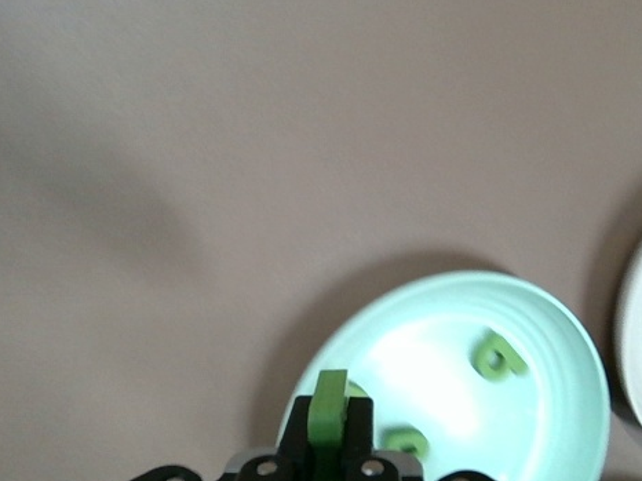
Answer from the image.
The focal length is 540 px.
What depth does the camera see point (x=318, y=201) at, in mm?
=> 274
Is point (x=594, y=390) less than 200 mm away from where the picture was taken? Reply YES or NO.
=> NO
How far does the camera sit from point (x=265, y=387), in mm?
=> 279
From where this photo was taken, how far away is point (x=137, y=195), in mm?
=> 253
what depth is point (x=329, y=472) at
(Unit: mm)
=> 133
